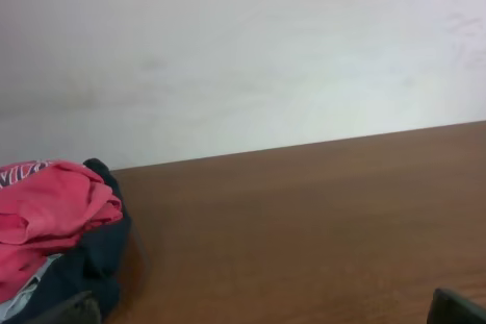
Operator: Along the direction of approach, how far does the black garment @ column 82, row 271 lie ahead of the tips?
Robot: About 15.1 cm along the axis.
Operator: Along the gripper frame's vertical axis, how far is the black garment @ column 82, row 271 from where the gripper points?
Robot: It's 11.5 cm down.
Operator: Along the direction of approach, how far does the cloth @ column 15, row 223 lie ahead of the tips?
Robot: About 16.7 cm along the axis.
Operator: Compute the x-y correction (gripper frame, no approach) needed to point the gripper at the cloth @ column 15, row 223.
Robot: Shift 21.0 cm to the left and 7.7 cm down.
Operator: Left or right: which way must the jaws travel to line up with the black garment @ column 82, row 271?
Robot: Hmm, left.
